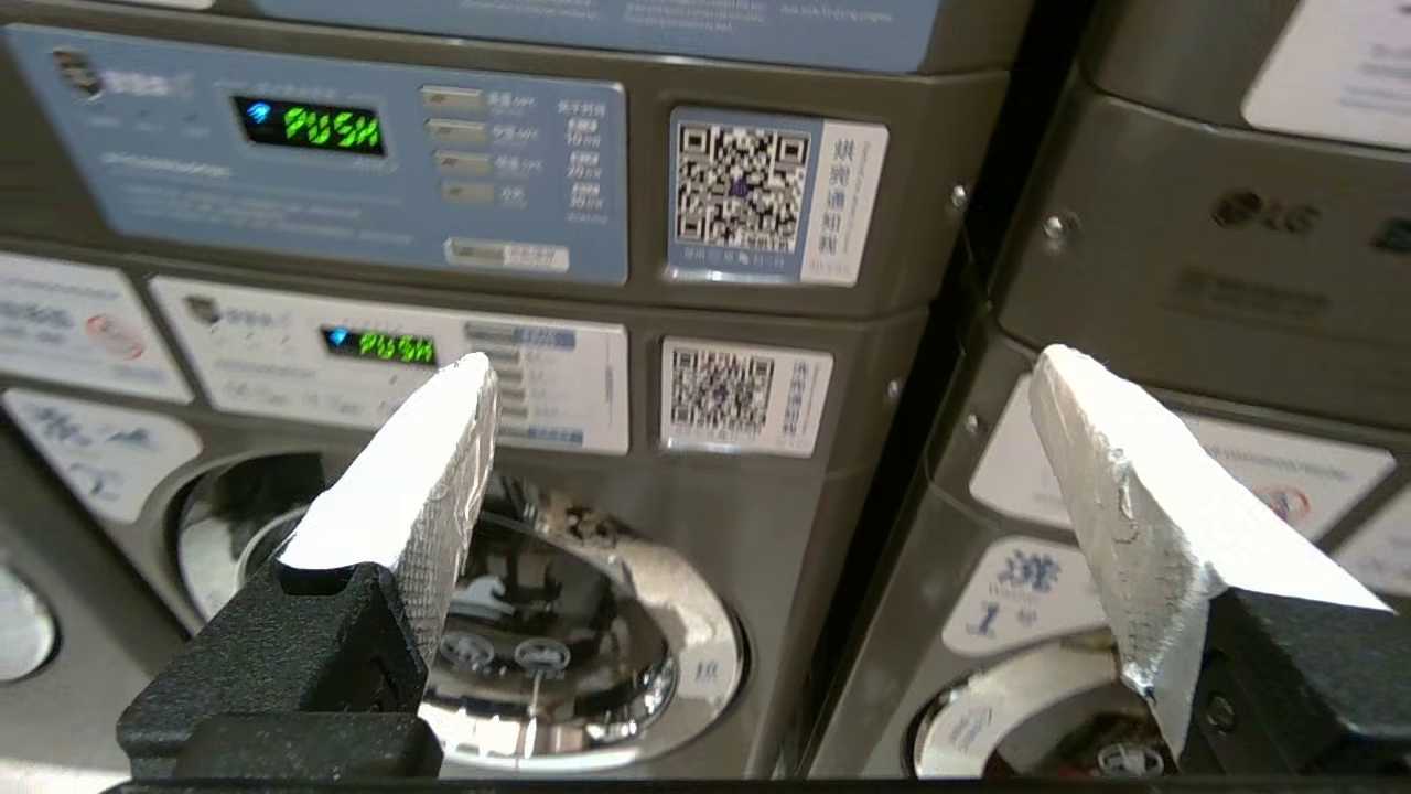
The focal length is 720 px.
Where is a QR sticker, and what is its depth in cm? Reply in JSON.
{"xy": [742, 163], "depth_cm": 33.7}
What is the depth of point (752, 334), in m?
0.41
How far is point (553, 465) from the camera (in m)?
0.49
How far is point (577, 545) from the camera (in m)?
0.57
